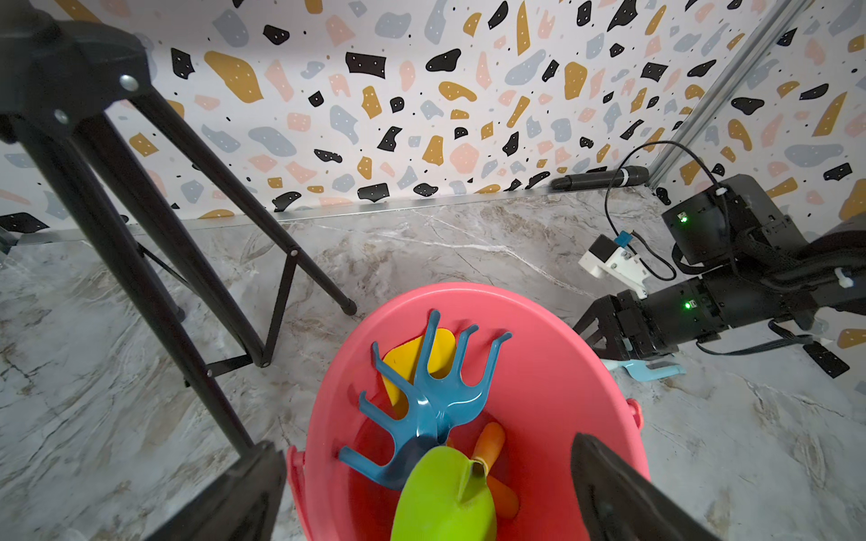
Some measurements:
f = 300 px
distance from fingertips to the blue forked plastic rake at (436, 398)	6.7 in
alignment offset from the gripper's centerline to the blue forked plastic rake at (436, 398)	0.3 in right and 4.4 in down
